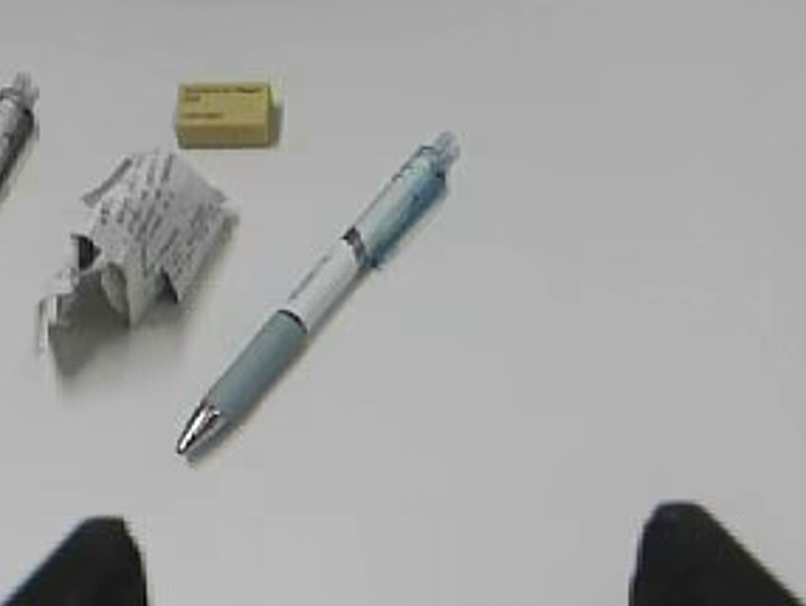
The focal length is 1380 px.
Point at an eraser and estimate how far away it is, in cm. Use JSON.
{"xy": [215, 114], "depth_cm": 46.7}
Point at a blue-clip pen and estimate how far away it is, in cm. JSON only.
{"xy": [410, 195], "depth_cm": 44.3}
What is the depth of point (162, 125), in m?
0.48
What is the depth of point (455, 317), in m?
0.42
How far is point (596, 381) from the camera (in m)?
0.40
